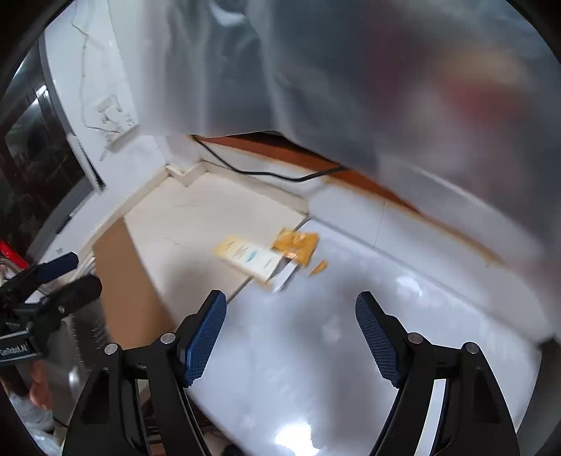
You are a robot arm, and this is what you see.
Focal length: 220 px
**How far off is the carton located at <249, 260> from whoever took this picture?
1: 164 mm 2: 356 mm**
2: 356 mm

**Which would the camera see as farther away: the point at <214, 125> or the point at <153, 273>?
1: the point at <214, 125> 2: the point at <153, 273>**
2: the point at <153, 273>

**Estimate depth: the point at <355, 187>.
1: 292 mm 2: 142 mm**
1: 292 mm

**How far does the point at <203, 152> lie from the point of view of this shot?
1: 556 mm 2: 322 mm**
1: 556 mm

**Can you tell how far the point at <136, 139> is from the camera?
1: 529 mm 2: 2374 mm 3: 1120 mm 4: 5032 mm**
1: 529 mm

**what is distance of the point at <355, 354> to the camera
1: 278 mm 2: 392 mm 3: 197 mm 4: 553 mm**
1: 278 mm

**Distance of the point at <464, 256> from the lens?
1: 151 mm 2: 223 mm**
2: 223 mm

